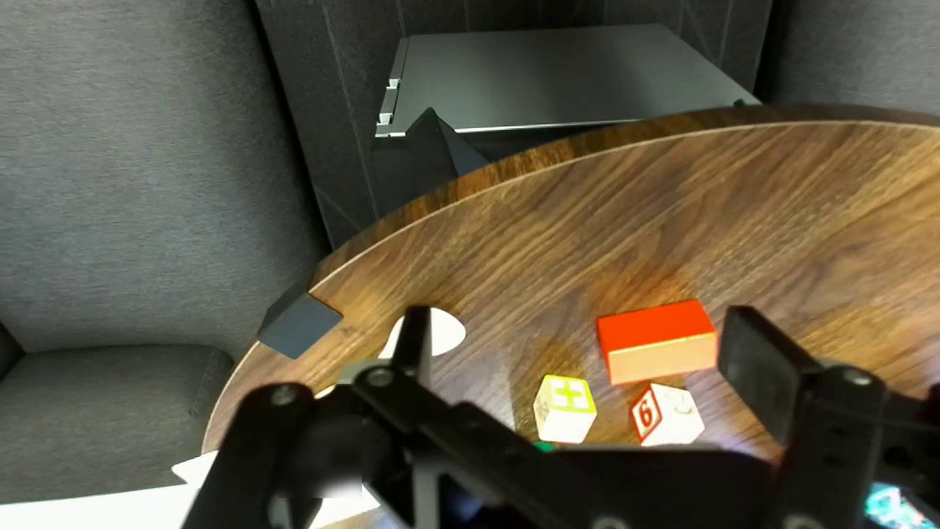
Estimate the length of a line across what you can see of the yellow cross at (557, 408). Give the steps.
Physical size ≈ 4.2 cm
Edges: (533, 407), (596, 412)
Size in the image = √((596 − 533)² + (412 − 407)²) = 63 px
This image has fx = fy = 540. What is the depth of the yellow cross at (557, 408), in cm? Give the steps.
Depth = focal length × physical size ÷ size in the image = 540 × 4.2 ÷ 63 = 36.0 cm
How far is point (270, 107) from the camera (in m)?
1.067
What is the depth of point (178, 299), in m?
1.128
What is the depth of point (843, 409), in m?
0.099
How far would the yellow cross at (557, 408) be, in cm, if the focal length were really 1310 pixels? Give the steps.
Depth = focal length × physical size ÷ size in the image = 1310 × 4.2 ÷ 63 = 87.3 cm
